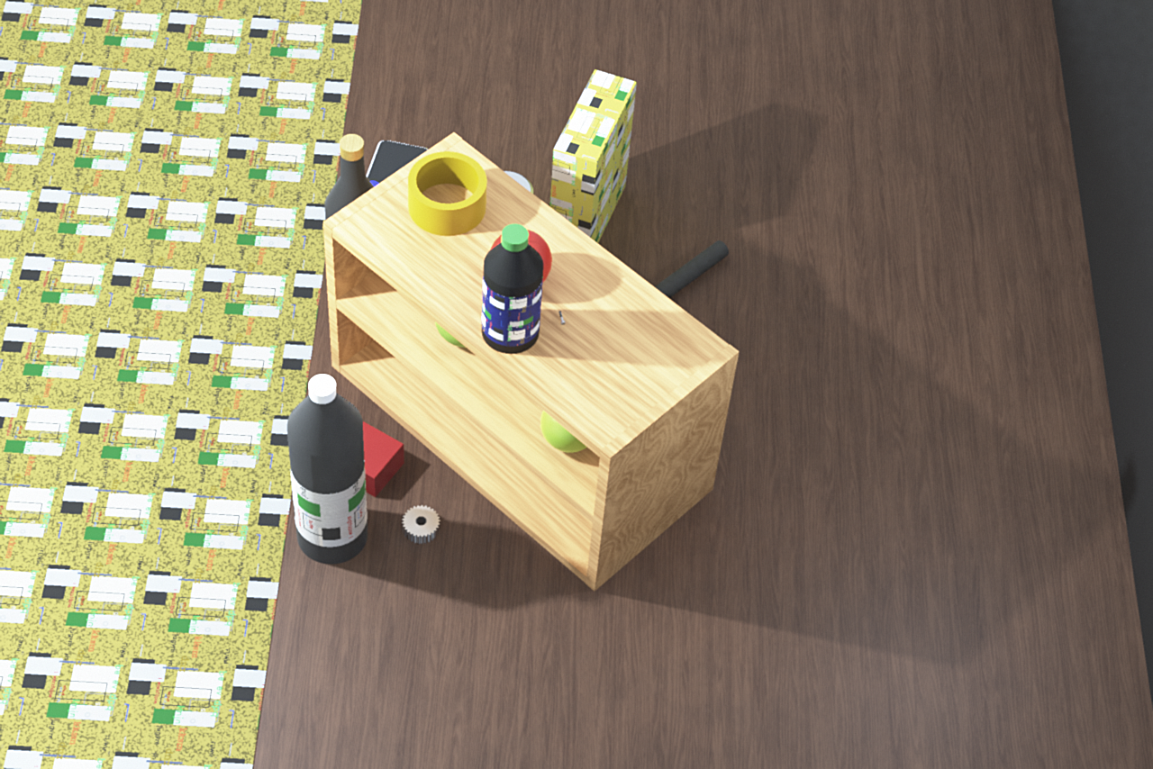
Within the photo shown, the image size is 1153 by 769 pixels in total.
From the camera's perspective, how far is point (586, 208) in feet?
9.300

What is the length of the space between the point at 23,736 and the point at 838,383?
1490 millimetres

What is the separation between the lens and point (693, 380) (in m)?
2.454

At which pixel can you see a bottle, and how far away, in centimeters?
(328, 474), 245.7 centimeters

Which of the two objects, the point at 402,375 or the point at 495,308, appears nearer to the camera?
the point at 495,308

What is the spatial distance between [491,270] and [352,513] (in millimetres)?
376

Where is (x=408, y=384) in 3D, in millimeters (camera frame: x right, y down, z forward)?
(-220, -1, 2768)

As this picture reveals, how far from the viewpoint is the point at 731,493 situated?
8.895ft

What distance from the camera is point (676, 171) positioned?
304.2 centimetres

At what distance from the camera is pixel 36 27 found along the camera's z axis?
14.392 ft

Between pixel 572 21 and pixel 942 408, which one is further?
pixel 572 21

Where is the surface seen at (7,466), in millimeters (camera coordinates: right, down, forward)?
(-1003, 145, 3730)

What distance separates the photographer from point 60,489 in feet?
12.164

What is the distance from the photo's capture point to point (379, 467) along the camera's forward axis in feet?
8.699

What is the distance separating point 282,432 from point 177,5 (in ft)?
3.723

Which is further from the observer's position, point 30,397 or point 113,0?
point 113,0

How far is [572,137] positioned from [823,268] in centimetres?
42.0

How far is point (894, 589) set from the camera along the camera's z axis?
2638 millimetres
